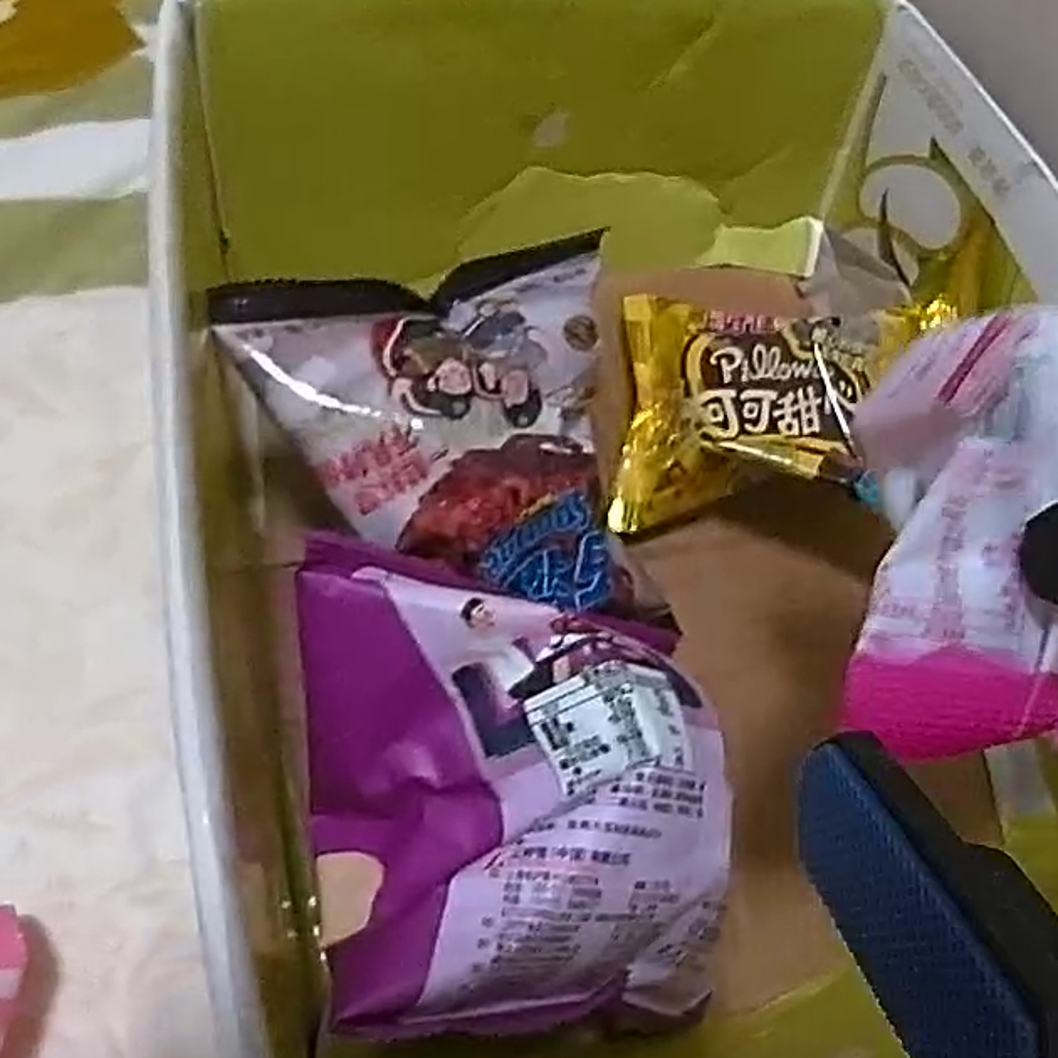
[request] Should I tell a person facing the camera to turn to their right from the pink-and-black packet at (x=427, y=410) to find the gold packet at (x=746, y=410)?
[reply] No.
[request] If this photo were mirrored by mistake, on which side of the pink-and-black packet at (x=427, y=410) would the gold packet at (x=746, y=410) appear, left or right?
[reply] Left.
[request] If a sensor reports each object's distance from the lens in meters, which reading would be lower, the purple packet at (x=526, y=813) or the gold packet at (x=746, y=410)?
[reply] The purple packet.
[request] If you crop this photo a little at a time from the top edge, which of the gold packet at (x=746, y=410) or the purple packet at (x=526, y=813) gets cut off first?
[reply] The gold packet.
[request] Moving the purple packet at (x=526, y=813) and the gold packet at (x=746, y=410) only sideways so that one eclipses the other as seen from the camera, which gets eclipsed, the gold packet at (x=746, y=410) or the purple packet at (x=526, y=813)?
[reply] The gold packet.
